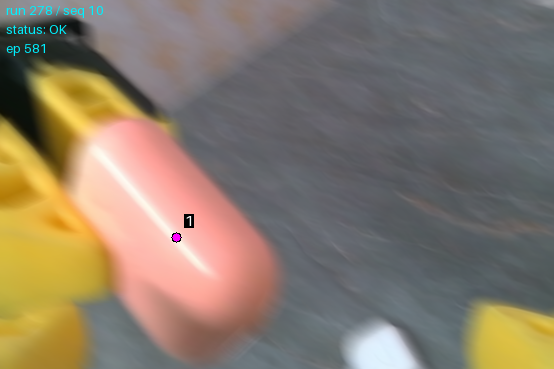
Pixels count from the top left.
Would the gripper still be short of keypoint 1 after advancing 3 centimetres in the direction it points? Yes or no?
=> No.
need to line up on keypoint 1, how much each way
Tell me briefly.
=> Shift 2.1 centimetres to the left and 1.3 centimetres up.
